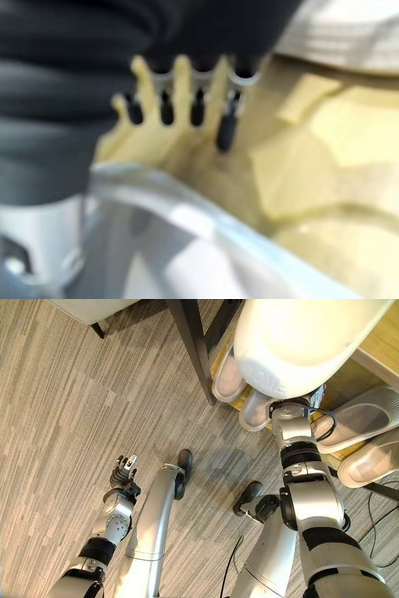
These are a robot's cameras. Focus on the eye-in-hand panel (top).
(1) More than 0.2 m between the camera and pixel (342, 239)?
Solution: Nope
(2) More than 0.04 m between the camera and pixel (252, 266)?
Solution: Yep
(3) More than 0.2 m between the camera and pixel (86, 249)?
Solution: Nope
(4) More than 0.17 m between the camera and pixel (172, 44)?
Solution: Nope
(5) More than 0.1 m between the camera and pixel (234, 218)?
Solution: Yep
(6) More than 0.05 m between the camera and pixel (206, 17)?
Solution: Yep
